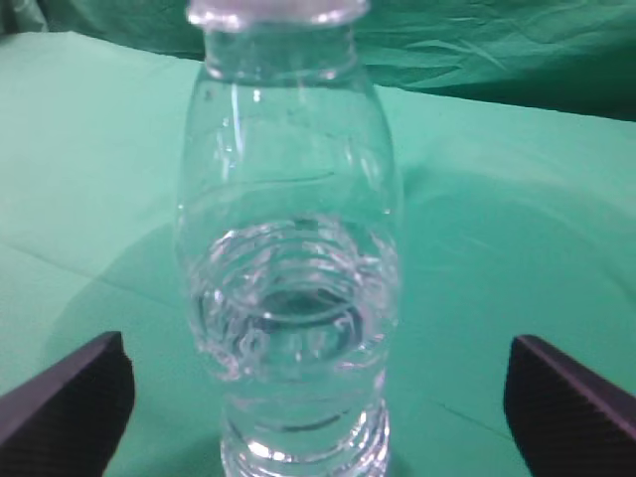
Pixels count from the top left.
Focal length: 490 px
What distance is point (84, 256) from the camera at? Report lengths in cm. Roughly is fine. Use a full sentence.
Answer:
Point (84, 256) has a depth from the camera of 30 centimetres.
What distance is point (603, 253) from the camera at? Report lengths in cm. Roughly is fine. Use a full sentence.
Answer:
Point (603, 253) has a depth from the camera of 28 centimetres.
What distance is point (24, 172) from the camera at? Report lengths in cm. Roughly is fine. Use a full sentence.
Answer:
Point (24, 172) has a depth from the camera of 39 centimetres.
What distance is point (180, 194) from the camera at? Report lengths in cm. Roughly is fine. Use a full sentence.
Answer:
Point (180, 194) has a depth from the camera of 35 centimetres.
